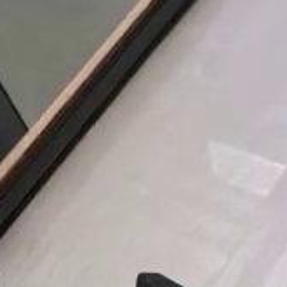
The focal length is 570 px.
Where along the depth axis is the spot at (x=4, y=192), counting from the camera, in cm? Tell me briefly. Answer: About 39.7 centimetres.
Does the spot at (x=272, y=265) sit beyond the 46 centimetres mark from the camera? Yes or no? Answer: No
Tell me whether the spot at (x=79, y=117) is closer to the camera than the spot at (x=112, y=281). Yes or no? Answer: No
